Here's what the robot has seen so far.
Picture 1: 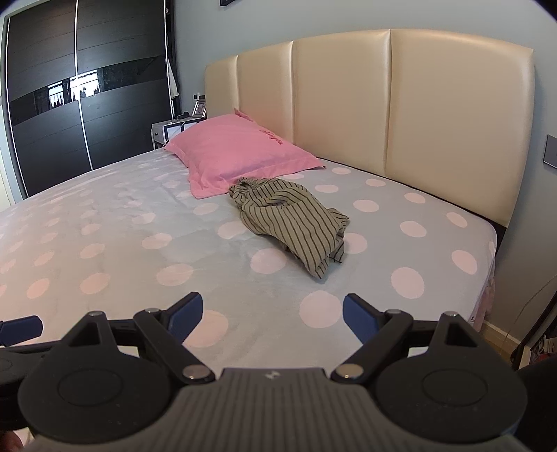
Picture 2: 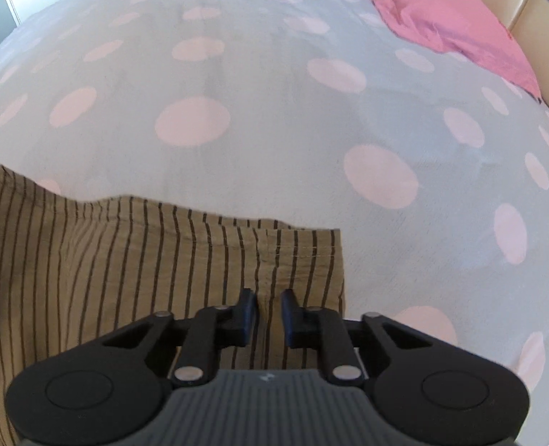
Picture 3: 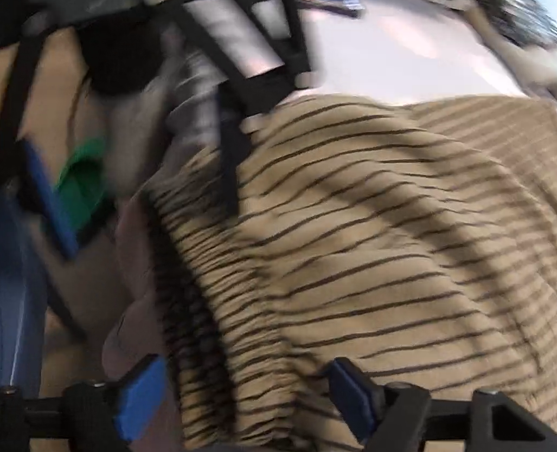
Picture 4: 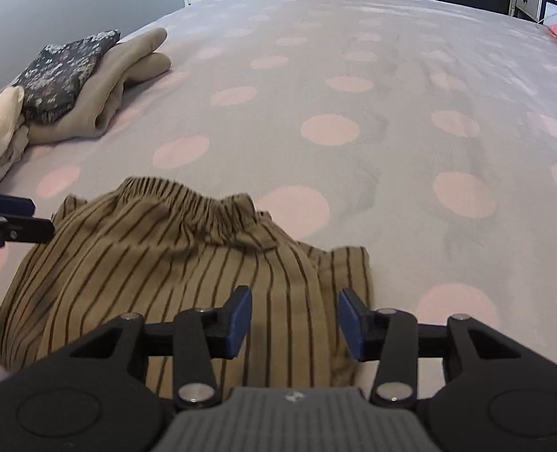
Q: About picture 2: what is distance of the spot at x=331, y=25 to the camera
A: That's 33.6 centimeters.
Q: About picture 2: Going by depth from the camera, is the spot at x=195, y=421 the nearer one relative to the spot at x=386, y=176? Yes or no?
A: Yes.
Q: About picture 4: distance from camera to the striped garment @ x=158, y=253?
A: 22.8 centimeters from the camera.
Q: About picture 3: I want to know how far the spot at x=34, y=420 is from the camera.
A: Approximately 7.0 centimeters.
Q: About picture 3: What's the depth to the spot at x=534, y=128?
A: Roughly 32.6 centimeters from the viewpoint.
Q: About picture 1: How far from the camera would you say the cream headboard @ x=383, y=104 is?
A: 70.4 centimeters from the camera.
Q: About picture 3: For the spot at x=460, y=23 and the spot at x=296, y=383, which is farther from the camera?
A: The farther one is the spot at x=460, y=23.
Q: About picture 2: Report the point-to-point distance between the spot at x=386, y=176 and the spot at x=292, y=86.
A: They're about 13.4 centimeters apart.
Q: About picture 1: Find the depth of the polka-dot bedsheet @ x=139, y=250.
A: Around 52.7 centimeters.
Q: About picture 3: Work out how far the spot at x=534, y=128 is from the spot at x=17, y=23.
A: Just about 39.7 centimeters.
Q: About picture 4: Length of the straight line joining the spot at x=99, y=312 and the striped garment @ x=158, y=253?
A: Around 6.0 centimeters.
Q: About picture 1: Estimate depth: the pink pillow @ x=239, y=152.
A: The depth is 85.4 centimeters.
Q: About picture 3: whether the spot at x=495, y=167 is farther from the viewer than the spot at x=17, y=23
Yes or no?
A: Yes.
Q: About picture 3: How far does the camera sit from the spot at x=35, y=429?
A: Somewhere near 7.0 centimeters.
